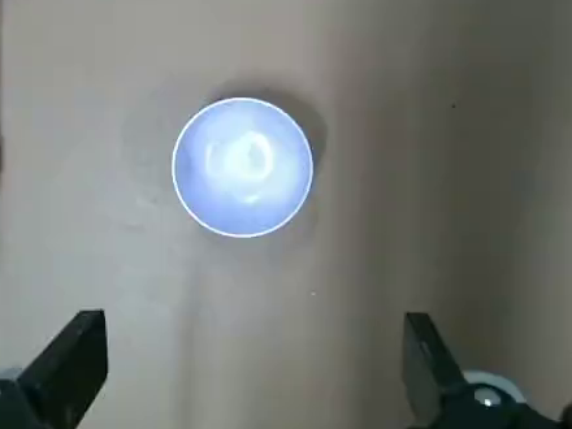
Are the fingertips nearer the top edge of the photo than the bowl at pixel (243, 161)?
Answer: No.
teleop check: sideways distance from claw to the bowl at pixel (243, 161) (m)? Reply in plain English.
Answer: Something like 0.04 metres left.
